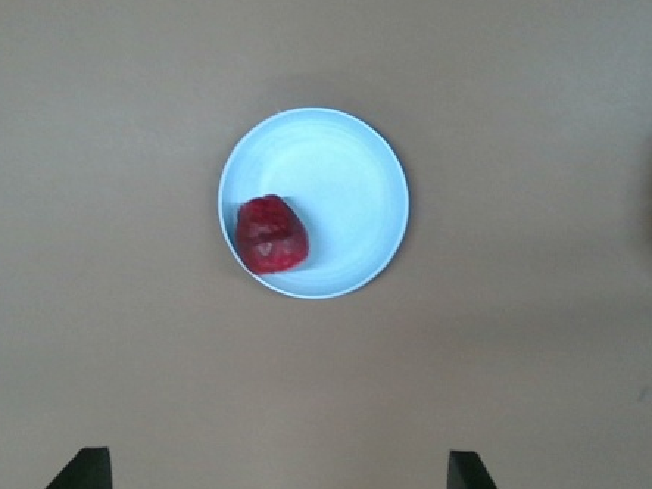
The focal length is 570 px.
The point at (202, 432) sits 65.7 cm from the camera.
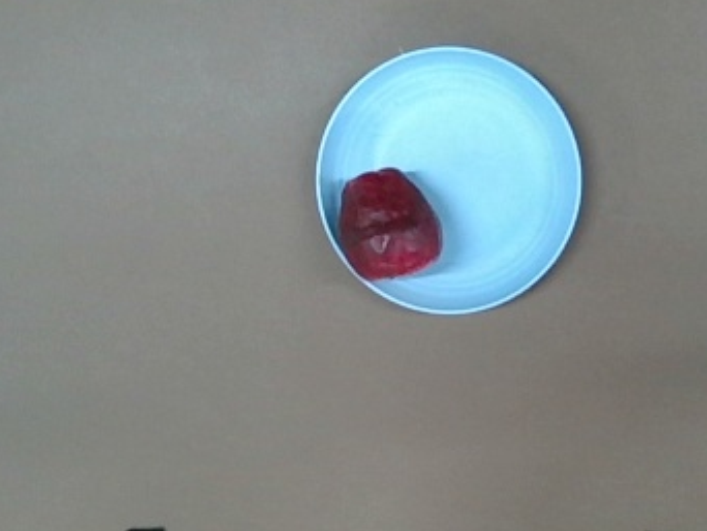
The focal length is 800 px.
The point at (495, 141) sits 60.2 cm from the camera.
